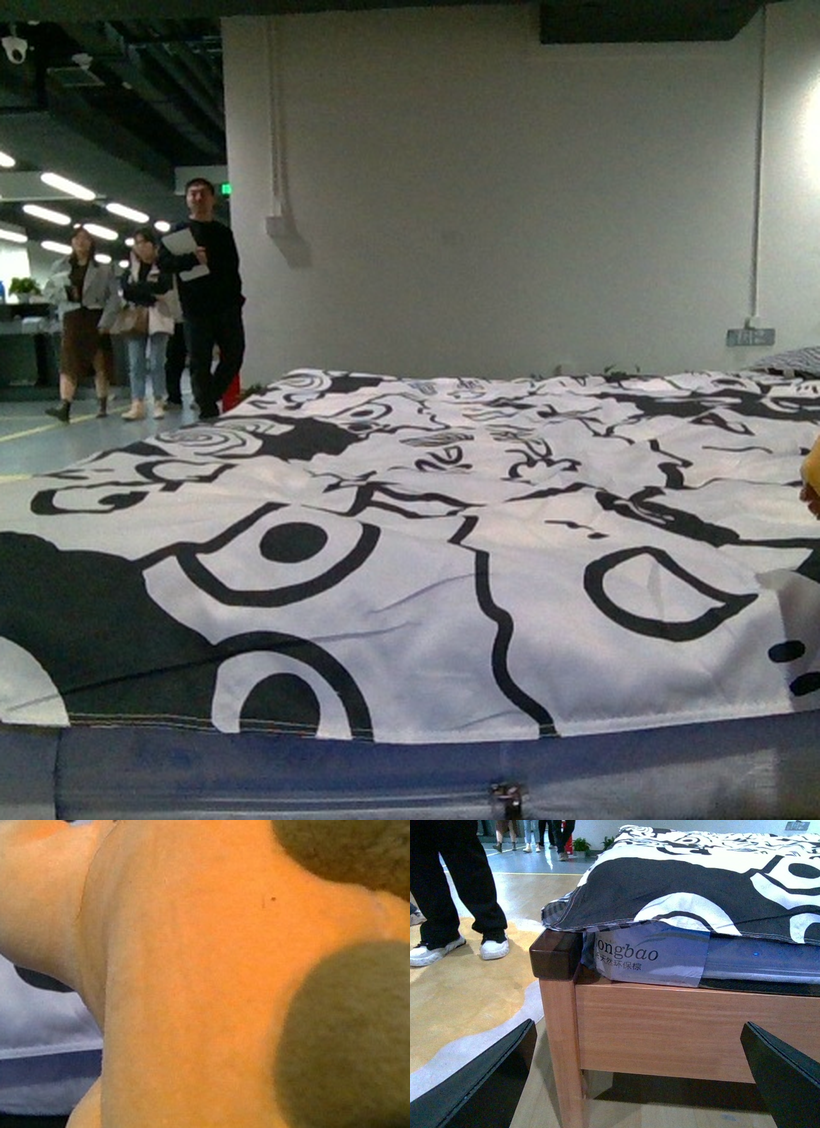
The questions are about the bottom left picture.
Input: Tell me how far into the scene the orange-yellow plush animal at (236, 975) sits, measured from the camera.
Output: 6 cm
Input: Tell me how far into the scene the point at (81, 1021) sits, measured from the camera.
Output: 29 cm
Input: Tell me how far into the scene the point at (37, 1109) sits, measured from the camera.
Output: 34 cm
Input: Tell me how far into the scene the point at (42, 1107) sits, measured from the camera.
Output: 33 cm
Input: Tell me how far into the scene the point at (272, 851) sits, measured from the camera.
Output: 6 cm
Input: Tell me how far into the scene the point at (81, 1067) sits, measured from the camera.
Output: 31 cm
